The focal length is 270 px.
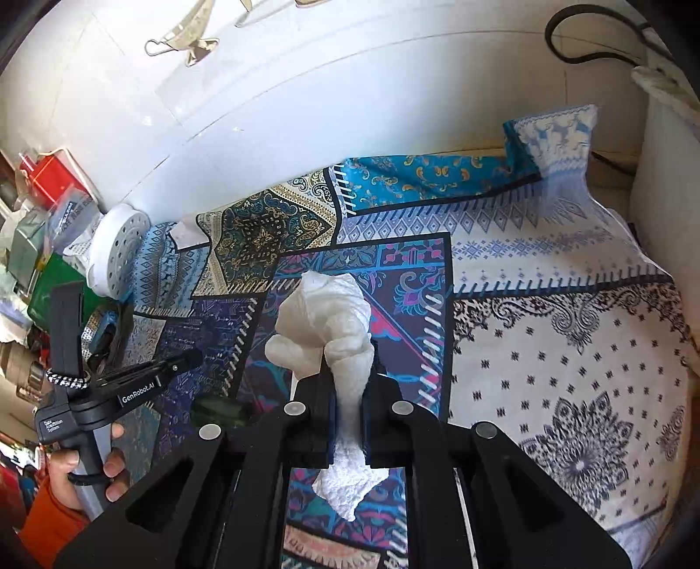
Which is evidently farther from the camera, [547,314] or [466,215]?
[466,215]

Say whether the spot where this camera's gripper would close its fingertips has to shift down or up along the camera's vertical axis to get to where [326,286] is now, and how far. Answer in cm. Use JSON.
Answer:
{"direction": "up", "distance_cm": 3.8}

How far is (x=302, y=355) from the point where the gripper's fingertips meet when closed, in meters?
0.021

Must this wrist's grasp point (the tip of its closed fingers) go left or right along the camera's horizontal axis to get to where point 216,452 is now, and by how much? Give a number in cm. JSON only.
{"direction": "left", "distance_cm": 3.4}

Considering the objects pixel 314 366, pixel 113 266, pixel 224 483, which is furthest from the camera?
pixel 113 266

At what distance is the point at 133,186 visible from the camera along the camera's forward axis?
1.194ft

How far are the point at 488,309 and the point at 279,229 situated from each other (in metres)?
0.275

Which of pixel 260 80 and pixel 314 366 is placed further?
pixel 260 80

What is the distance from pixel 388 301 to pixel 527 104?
23.4 centimetres

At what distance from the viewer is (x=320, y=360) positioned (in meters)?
0.126

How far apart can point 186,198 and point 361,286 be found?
342 millimetres

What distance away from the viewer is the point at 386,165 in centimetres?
25.1

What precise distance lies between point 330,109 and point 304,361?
0.238 metres

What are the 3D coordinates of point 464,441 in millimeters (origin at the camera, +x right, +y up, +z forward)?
(35, -44, 63)

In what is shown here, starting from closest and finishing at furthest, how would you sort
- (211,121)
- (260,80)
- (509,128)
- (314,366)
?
(314,366), (509,128), (260,80), (211,121)

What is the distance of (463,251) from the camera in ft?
0.739

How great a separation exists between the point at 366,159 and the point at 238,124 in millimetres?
157

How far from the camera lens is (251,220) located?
35.4 cm

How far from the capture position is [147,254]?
1.320ft

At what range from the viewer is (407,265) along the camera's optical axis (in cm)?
24.3

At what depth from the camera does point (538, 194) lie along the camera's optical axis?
0.173 m

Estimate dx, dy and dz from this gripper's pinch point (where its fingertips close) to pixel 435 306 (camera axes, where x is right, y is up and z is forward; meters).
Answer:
(0.074, 0.023, 0.082)

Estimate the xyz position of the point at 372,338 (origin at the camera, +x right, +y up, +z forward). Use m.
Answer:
(0.025, -0.041, 0.219)

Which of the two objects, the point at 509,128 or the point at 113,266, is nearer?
the point at 509,128

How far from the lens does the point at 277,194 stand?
31.5 centimetres

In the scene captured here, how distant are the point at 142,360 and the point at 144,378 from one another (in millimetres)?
308

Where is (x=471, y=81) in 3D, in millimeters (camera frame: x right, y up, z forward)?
(114, 184, 165)
